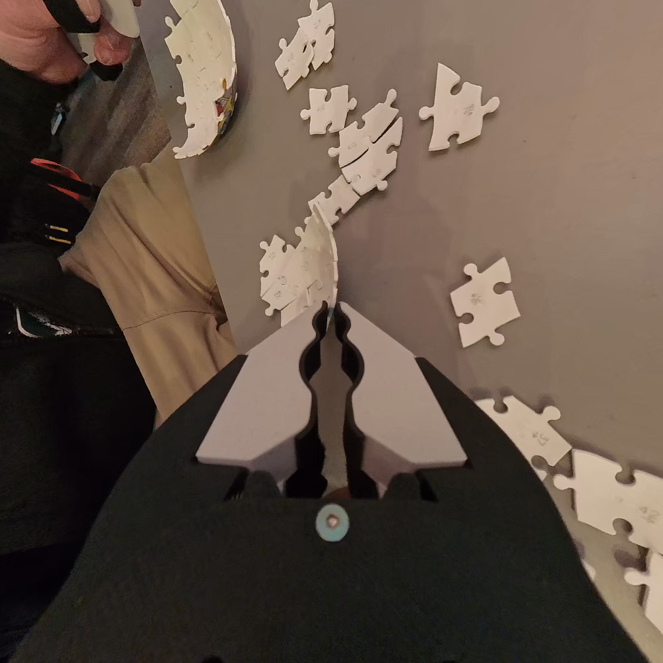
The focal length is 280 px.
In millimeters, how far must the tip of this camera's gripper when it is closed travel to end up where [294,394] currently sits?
80

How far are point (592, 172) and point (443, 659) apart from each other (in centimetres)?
16.0

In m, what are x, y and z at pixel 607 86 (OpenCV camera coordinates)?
(0.110, -0.098, 0.111)

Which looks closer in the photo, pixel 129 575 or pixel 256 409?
pixel 129 575

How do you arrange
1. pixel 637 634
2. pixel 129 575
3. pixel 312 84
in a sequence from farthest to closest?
pixel 312 84 → pixel 637 634 → pixel 129 575

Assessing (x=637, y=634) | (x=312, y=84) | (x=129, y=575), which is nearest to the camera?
(x=129, y=575)

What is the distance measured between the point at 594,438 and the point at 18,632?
438 mm

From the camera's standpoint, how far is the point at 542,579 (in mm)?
44

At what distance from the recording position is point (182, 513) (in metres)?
0.05

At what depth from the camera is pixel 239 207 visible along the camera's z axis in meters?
0.22

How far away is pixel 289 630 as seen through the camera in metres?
0.04

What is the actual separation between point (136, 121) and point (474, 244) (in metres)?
2.34

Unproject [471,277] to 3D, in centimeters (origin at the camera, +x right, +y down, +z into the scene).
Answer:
(6.8, -2.6, 13.5)

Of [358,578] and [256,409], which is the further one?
[256,409]

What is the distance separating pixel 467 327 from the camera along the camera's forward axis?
13.3 centimetres

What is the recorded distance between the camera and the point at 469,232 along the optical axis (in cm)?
13.6

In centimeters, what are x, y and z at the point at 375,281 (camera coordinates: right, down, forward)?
(2.6, -2.9, 16.0)

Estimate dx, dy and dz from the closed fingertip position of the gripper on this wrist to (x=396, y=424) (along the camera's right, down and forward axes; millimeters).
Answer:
(16, 39, -80)

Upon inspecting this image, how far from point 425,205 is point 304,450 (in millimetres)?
135

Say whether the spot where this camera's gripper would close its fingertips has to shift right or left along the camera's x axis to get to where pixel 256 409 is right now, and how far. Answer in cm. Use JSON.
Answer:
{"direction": "left", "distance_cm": 2.1}

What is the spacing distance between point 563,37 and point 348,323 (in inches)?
6.00

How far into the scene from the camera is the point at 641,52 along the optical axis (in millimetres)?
106

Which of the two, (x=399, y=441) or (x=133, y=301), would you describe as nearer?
(x=399, y=441)

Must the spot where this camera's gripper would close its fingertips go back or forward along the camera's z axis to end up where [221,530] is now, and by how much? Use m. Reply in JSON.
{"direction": "back", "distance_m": 0.104}

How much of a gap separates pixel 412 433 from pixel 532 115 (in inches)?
5.88

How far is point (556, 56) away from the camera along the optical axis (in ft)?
0.39

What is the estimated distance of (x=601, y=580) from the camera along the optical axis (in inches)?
4.29
